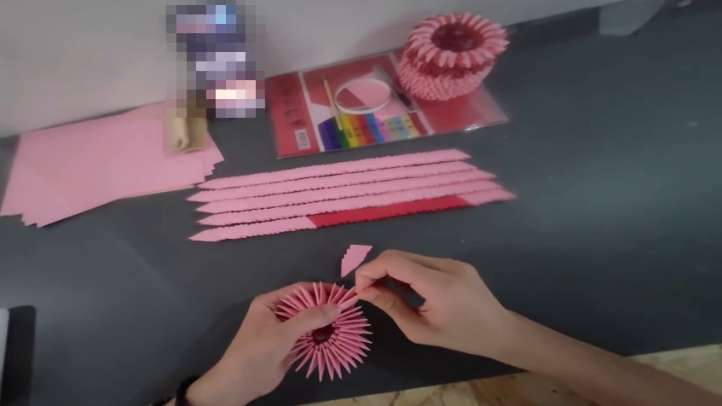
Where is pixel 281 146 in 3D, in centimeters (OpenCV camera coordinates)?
(-11.0, -10.5, 36.9)

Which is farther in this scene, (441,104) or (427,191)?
(441,104)

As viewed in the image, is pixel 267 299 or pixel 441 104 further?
pixel 441 104

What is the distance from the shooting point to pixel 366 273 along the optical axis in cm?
20.9

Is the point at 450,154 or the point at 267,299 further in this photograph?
the point at 450,154

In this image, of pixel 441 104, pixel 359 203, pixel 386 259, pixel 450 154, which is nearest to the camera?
pixel 386 259

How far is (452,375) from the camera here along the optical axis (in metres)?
0.269

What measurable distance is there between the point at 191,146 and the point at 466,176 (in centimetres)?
37.1

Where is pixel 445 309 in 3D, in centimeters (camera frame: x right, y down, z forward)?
(5.7, 9.8, 19.7)

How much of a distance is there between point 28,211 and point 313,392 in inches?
19.52

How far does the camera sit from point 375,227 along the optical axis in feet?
1.069

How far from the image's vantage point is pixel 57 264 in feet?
0.868

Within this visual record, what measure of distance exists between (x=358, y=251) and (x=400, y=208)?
85 mm

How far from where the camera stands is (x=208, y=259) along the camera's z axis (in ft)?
0.948

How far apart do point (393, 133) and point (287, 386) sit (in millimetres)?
411

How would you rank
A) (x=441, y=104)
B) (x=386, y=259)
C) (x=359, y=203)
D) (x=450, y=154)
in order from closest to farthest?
(x=386, y=259) < (x=359, y=203) < (x=450, y=154) < (x=441, y=104)

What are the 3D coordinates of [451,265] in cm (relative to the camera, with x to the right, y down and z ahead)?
(6.3, 6.0, 21.2)

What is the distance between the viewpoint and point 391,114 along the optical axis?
40.9 centimetres

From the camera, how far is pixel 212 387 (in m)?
0.180

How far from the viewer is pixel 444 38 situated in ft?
1.360

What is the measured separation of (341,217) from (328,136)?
157 millimetres

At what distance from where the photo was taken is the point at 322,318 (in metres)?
0.206

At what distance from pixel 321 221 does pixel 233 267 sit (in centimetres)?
13.0
